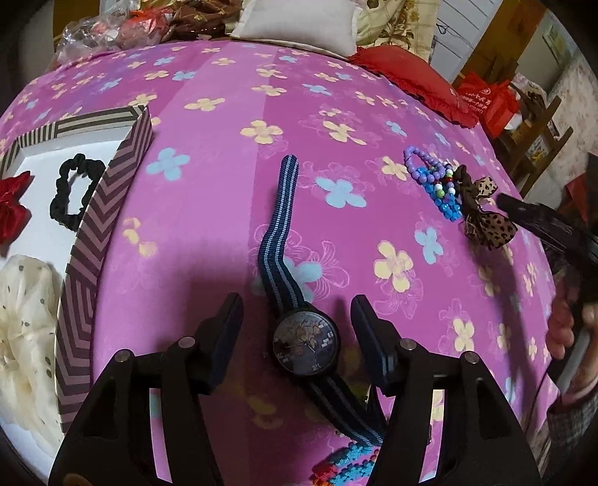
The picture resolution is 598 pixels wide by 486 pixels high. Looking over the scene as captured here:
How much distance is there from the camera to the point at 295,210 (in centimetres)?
16.8

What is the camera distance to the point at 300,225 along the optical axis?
16.3cm

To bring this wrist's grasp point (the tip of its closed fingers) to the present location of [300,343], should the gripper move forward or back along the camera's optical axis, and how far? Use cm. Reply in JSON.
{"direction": "back", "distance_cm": 2.2}

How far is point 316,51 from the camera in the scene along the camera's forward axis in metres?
0.53

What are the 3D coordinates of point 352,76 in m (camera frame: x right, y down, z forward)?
(0.117, -0.349, 0.376)

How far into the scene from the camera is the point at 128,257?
0.392ft

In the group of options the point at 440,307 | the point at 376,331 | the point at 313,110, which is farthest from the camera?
the point at 313,110

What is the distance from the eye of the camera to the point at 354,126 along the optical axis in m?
0.25

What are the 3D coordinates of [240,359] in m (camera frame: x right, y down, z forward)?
(-0.031, 0.063, 0.113)

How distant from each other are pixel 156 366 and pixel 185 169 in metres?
0.15

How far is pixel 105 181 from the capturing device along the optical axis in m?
0.10

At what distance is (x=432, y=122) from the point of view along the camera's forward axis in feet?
1.25

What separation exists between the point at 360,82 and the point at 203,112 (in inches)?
13.10

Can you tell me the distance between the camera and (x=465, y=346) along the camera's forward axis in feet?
0.49

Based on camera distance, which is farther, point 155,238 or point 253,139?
point 253,139

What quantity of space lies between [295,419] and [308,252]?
10.7 cm

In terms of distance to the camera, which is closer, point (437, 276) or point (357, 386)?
point (357, 386)

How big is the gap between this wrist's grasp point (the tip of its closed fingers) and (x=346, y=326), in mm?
36

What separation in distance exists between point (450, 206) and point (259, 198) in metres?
0.21

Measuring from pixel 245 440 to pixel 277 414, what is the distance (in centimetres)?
2.5

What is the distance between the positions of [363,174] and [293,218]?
0.09 meters

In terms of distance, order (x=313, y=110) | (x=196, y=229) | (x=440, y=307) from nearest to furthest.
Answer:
1. (x=196, y=229)
2. (x=440, y=307)
3. (x=313, y=110)

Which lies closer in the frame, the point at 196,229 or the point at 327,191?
the point at 196,229

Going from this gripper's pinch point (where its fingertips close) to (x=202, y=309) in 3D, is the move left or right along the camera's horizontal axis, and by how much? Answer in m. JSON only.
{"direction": "left", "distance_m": 0.053}

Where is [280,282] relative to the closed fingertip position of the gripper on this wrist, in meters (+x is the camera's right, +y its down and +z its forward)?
(-0.009, -0.013, 0.000)

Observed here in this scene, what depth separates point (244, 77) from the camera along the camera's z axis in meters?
0.26

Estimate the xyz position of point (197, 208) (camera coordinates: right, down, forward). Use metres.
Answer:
(-0.068, -0.025, 0.149)
